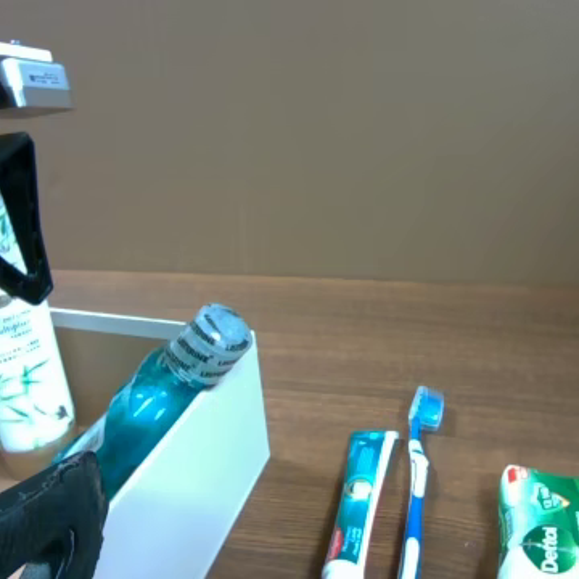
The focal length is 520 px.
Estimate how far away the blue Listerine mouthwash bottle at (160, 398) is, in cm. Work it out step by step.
Actual size ≈ 3.1 cm
Edge pixels: (134, 375), (180, 416)
Apparent size = √((180 - 134)² + (416 - 375)²) = 62 px
Distance from the camera = focal length × actual size / apparent size = 520 × 3.1 / 62 = 26.0 cm
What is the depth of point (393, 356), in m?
0.484
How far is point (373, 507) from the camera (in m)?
0.308
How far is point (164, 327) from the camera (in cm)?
33.3
